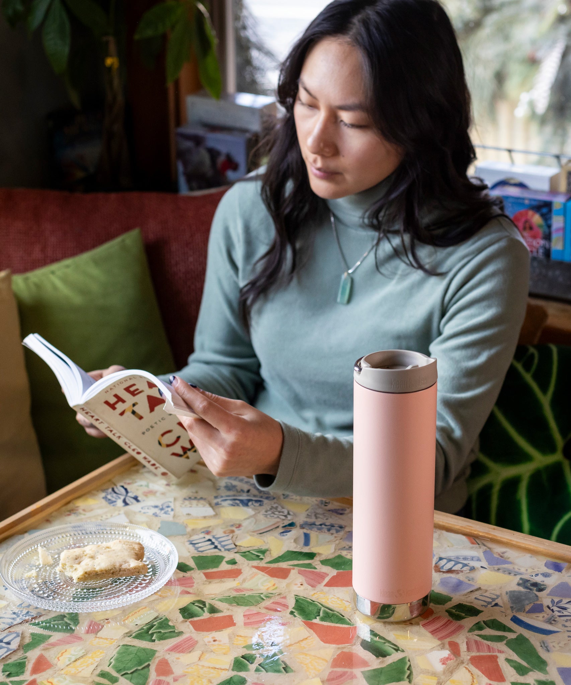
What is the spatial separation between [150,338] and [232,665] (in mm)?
932

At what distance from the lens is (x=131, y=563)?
0.85 meters

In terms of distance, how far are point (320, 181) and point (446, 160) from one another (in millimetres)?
208

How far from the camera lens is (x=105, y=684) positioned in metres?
0.69

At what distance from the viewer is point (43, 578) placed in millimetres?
853

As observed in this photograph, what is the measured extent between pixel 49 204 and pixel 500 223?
974mm

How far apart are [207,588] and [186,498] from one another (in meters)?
0.20

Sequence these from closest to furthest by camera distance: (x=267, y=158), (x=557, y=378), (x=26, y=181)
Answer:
(x=557, y=378) → (x=267, y=158) → (x=26, y=181)

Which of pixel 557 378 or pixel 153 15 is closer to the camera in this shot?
pixel 557 378

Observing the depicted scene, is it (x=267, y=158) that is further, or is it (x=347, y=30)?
(x=267, y=158)

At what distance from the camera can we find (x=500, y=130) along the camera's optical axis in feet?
6.12

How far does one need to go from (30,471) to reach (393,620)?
84 cm

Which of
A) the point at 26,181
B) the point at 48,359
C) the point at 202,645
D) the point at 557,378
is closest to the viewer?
the point at 202,645

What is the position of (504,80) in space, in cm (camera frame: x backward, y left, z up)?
(-181, -54, 65)

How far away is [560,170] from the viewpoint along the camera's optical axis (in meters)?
1.56

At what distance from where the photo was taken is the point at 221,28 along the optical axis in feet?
7.03

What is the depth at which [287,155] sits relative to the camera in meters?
1.29

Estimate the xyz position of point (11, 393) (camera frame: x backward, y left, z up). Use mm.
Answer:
(-1349, 507, -94)

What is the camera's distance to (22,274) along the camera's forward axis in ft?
4.98

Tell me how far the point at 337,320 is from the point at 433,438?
538mm

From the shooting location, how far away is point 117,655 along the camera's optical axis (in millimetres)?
730

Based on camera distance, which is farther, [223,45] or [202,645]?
[223,45]

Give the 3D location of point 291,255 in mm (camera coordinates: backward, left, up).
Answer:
(-1289, -11, 154)
